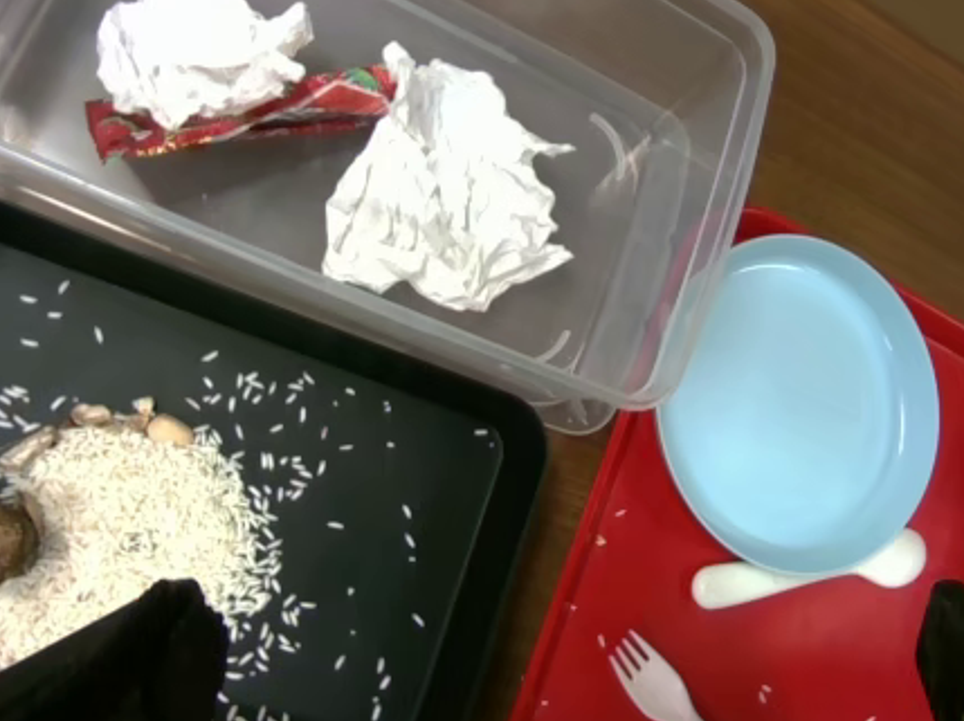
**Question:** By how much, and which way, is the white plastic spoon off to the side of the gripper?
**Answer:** right: 85 millimeters

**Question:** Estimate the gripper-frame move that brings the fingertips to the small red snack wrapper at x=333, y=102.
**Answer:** left: 106 millimeters, then up: 34 millimeters, then forward: 271 millimeters

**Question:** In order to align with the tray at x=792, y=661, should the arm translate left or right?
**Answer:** right

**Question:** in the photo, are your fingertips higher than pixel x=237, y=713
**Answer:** yes

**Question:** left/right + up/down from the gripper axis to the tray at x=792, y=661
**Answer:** right: 120 millimeters, then down: 247 millimeters

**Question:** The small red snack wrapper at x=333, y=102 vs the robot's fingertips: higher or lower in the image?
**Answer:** higher

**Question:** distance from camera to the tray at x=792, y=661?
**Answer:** 393 millimeters

